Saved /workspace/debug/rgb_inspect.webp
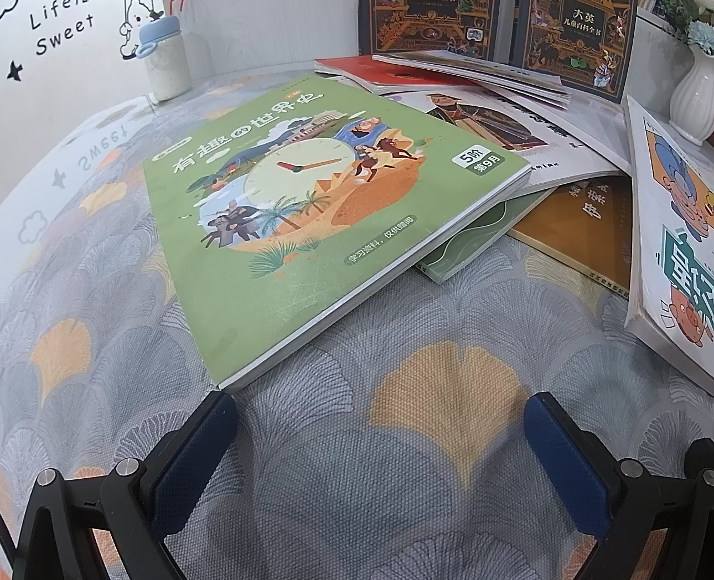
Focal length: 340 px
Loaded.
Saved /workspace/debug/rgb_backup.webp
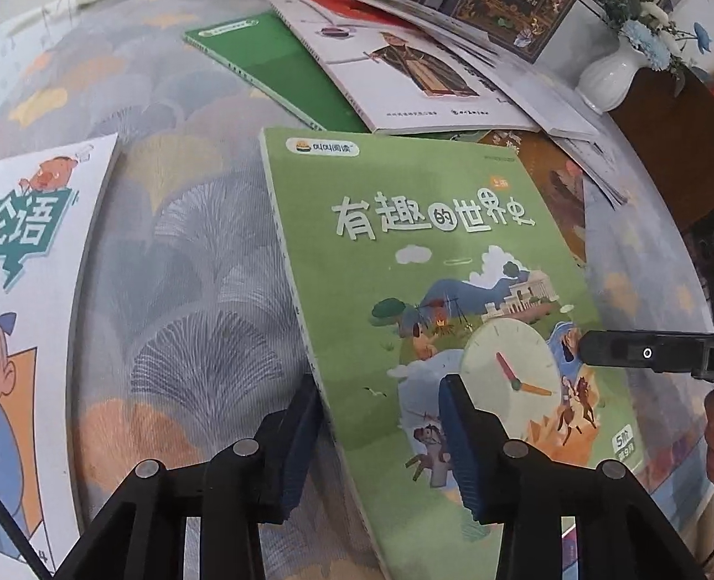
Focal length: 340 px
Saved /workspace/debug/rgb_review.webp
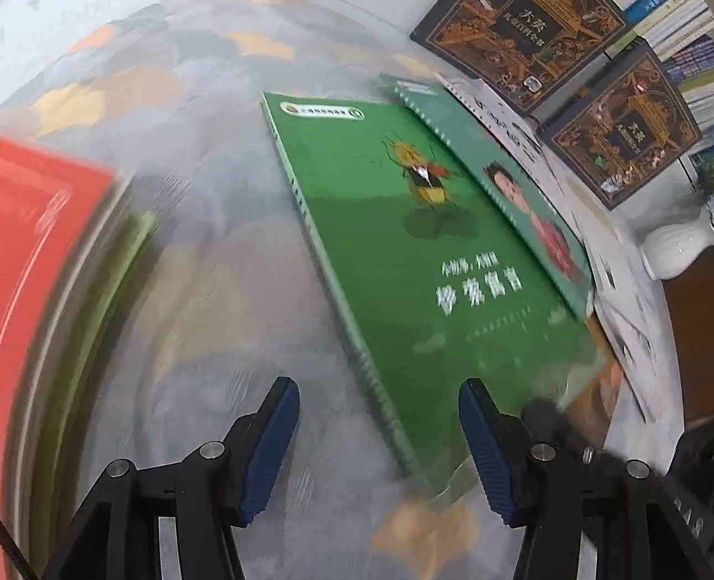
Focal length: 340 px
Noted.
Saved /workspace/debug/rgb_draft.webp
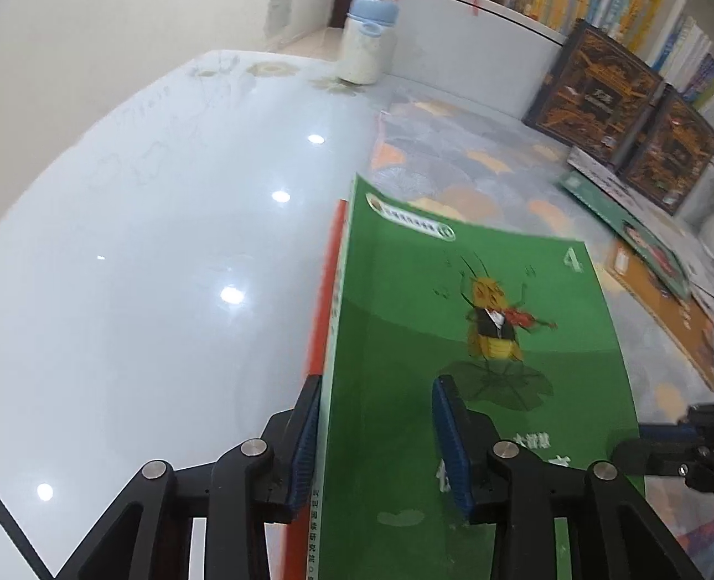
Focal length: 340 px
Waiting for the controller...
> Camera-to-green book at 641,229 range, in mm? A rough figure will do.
350 mm
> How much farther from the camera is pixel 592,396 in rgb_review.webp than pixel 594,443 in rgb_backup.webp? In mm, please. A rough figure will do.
68 mm
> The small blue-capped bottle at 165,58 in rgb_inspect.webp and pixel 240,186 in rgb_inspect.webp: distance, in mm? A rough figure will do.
398 mm
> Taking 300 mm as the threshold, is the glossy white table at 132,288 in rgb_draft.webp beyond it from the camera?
Nope
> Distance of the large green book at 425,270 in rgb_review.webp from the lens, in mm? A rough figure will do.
162 mm
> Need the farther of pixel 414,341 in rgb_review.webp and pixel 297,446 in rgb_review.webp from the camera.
Pixel 414,341 in rgb_review.webp
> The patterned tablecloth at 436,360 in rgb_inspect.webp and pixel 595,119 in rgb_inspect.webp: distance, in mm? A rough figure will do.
258 mm
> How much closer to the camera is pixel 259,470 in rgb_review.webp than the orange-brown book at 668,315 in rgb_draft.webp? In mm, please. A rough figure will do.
191 mm
